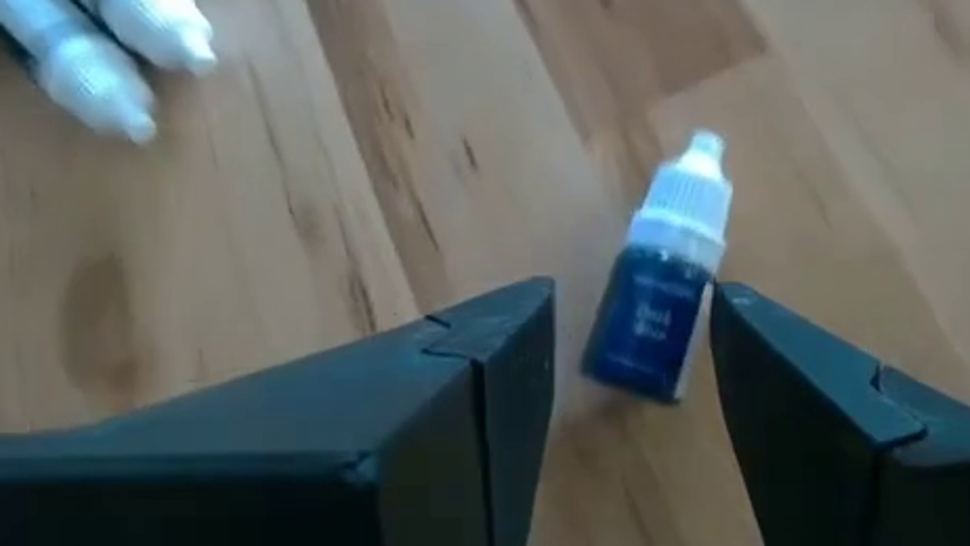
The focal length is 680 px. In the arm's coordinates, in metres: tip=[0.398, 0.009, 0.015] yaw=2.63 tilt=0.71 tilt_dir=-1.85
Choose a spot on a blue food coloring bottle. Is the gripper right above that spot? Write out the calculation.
Blue food coloring bottle: pixel (654, 299)
Spot straight below the gripper: (646, 307)
Error right in the image ≈ 0.001 m
Error up in the image ≈ 0.002 m
Image right, in the arm's axes = (cos(yaw), sin(yaw)) = (cos(2.63), sin(2.63)) = (-0.872, 0.490)
Image up, in the arm's axes = (-sin(yaw), cos(yaw)) = (-0.490, -0.872)
Move = error right × image right + error up × image up = 0.001 × (-0.872, 0.490) + 0.002 × (-0.490, -0.872) = (-0.002, -0.001) m
Goal = tip + move = (0.398, 0.009) + (-0.002, -0.001) = (0.396, 0.008) m
Length of the move = √((-0.002)² + (-0.001)²) = 0.002 m
Lined up (within 0.02 m)? 0.002 < 0.02, so yes
